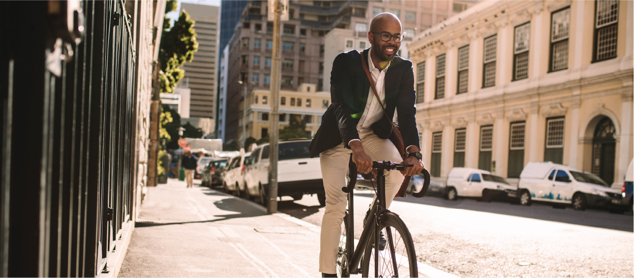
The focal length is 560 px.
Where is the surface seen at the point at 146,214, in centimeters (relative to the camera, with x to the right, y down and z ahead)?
(-304, 135, 1002)

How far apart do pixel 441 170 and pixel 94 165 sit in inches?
1344

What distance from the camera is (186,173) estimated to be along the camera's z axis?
24.4 metres

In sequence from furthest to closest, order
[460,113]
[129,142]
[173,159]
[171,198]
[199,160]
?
[173,159] > [199,160] > [460,113] > [171,198] > [129,142]

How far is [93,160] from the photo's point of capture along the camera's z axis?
3008 mm

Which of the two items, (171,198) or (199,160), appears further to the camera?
(199,160)

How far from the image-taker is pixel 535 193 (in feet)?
67.0

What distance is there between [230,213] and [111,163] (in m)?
7.20

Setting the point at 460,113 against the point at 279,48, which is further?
the point at 460,113

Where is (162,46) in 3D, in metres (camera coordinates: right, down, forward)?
(-7.05, -4.20, 25.64)

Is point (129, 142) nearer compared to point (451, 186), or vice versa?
point (129, 142)

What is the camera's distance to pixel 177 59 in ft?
87.5

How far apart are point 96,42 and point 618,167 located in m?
22.8

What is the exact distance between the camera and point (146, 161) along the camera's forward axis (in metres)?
13.4

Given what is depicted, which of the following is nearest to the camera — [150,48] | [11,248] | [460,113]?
[11,248]

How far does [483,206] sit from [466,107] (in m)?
15.5

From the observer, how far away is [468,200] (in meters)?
23.5

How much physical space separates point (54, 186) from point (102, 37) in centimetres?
121

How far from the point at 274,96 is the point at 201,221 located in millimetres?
3812

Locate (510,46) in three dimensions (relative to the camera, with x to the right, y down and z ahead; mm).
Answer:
(10006, -4764, 29062)

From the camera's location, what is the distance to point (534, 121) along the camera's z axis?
26859mm

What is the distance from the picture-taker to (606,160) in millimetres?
23031

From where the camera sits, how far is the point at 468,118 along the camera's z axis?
32.5 meters
